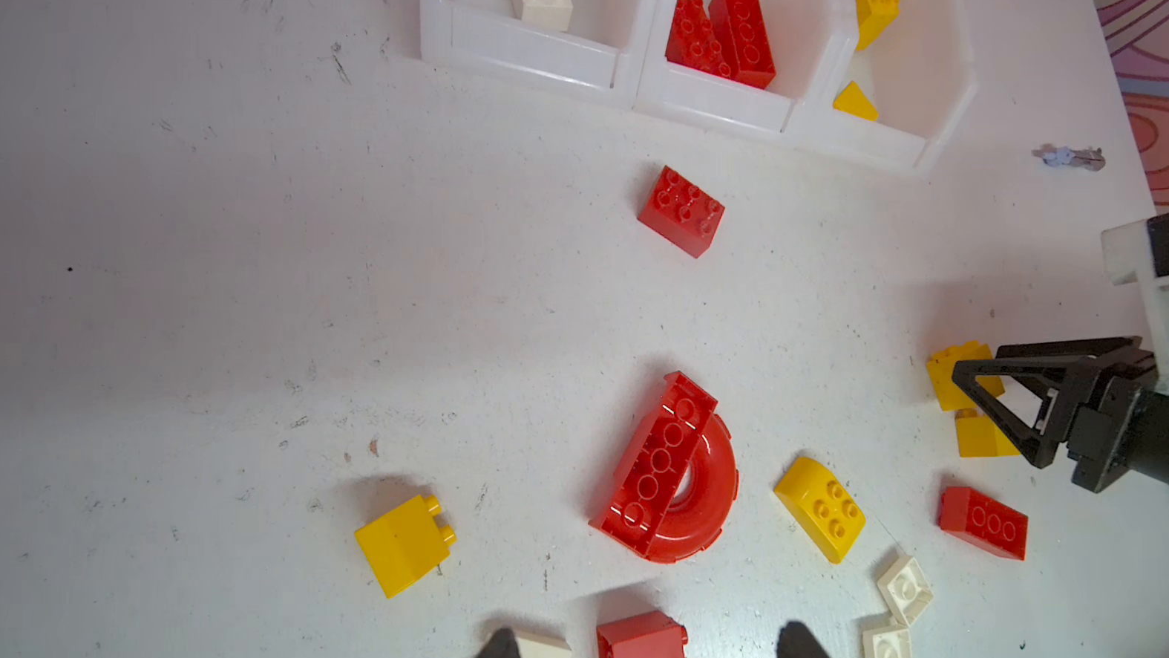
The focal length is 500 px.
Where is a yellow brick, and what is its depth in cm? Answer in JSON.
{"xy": [810, 490], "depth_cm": 31.8}
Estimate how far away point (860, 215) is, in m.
0.396
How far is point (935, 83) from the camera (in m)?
0.374
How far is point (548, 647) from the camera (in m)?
0.252
